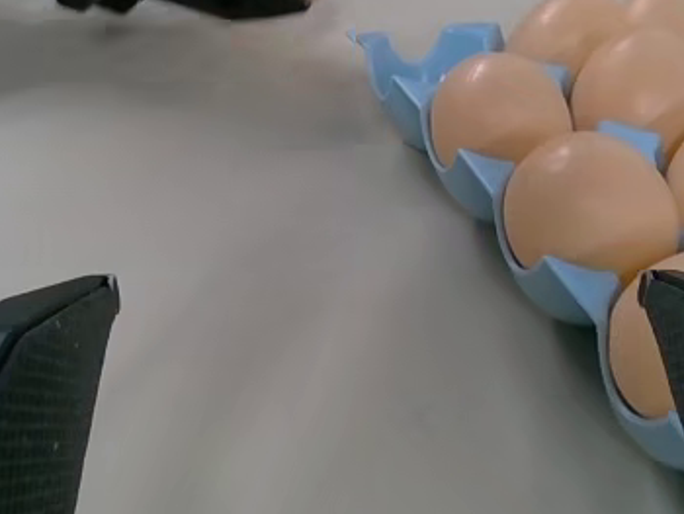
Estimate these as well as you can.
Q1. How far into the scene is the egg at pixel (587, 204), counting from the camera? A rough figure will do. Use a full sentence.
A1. By my estimate, the egg at pixel (587, 204) is 0.18m from the camera.

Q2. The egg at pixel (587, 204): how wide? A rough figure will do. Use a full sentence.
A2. The real width of the egg at pixel (587, 204) is roughly 0.04m.

